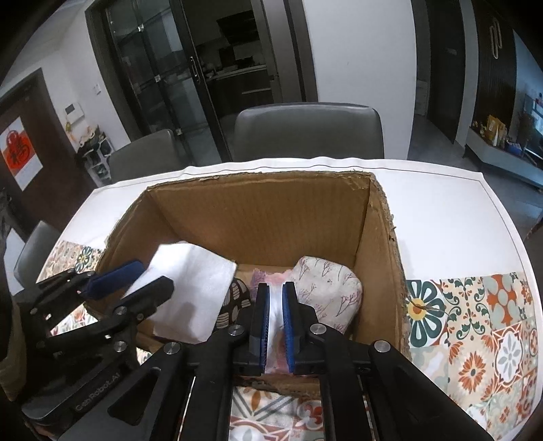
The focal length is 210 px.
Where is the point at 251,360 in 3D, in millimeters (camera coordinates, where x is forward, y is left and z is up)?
(67, 8, -47)

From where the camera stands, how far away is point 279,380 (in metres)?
0.08

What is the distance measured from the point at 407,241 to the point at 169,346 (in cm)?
31.3

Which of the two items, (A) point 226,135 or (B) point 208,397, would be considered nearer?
(B) point 208,397

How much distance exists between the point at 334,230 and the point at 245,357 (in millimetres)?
155

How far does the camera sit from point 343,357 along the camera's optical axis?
62mm

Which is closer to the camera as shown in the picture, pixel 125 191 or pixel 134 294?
pixel 134 294

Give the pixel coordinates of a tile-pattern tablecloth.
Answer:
[475, 322]

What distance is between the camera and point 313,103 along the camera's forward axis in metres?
0.42

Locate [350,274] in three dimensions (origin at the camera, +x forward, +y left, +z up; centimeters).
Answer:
(17.5, -6.7, -3.7)

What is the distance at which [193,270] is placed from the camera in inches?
6.12

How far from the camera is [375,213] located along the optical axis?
0.14 meters

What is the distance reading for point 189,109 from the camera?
126.4 cm

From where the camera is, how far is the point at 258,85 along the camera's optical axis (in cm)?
251.1

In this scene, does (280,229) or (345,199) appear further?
(280,229)

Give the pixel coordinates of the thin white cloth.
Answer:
[277, 315]

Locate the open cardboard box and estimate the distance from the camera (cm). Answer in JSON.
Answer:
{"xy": [258, 217], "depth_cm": 20.2}

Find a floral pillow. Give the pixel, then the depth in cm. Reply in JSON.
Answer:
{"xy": [326, 288], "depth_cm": 19.0}

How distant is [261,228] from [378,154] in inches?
14.11

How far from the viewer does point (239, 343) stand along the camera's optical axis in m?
0.07

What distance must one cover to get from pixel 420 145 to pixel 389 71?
1365 millimetres
